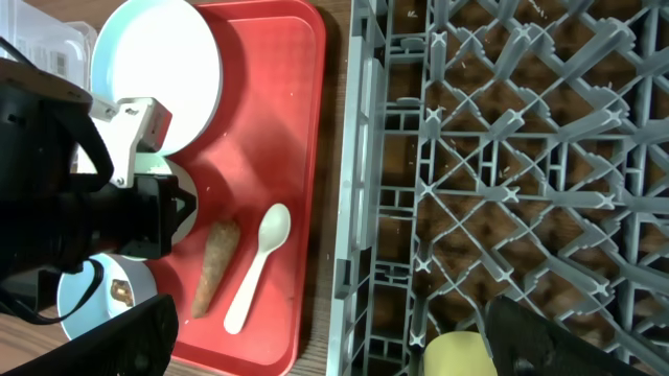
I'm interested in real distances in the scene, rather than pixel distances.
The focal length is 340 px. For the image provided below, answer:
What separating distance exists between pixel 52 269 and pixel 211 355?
0.221 meters

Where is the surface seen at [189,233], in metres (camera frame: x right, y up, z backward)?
(-0.166, -0.054, -0.397)

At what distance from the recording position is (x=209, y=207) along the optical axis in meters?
0.390

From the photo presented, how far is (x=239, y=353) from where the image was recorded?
0.374 m

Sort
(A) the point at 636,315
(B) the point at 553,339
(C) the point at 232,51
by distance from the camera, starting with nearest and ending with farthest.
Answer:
(B) the point at 553,339, (A) the point at 636,315, (C) the point at 232,51

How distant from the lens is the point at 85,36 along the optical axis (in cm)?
43.8

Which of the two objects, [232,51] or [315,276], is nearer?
[315,276]

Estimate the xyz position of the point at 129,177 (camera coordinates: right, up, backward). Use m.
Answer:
(-0.154, 0.008, -0.257)

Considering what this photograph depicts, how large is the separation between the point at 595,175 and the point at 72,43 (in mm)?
585

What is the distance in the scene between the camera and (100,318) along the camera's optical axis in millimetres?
421

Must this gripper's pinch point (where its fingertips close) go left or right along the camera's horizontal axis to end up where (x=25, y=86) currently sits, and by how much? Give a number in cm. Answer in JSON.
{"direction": "left", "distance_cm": 14.7}

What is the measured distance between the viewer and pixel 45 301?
430 millimetres

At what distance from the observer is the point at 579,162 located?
10.83 inches

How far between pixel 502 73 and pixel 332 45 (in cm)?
16.6

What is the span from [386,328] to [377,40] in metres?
0.269

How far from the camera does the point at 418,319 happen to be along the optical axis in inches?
11.67

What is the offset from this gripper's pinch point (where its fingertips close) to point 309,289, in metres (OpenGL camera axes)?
(-0.022, -0.072, -0.258)

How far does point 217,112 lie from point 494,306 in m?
0.363

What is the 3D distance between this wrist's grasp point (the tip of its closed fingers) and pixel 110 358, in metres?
0.052

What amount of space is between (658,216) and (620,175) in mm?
41

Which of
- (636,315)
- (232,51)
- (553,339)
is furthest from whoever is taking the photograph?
(232,51)

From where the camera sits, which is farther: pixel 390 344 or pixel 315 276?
pixel 315 276

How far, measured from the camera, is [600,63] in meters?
0.277

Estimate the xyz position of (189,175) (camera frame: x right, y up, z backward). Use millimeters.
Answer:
(-166, 13, -396)

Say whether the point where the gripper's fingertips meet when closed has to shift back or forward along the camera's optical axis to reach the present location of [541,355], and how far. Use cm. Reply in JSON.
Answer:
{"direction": "back", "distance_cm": 2.3}

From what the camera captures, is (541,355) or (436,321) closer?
(541,355)

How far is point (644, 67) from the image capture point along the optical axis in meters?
0.260
